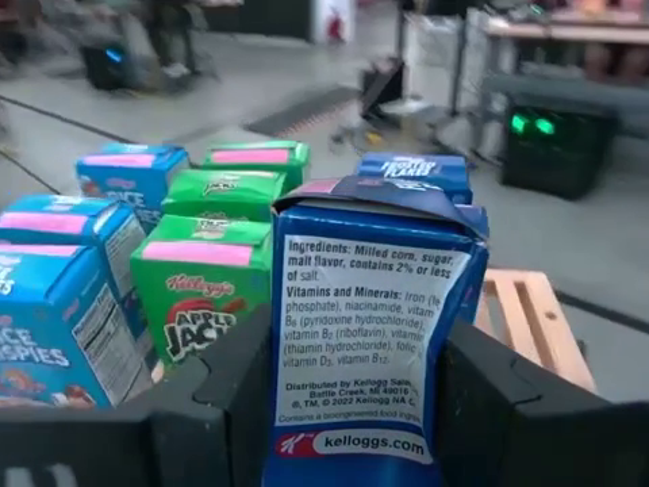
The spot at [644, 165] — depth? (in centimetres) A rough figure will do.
The spot at [644, 165] is at a depth of 271 centimetres.
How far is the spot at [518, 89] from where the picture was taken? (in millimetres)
Measured from the camera, the spot at [518, 89] is 2453 millimetres away.
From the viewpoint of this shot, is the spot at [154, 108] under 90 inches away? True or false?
False.
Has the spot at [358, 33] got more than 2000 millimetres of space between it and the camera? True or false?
True.
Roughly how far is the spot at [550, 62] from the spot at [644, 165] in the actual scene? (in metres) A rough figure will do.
As the crow flies, the spot at [550, 62] to the spot at [644, 165] is 0.87 metres.
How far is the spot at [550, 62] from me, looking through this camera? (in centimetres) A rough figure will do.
The spot at [550, 62] sits 249 centimetres from the camera.
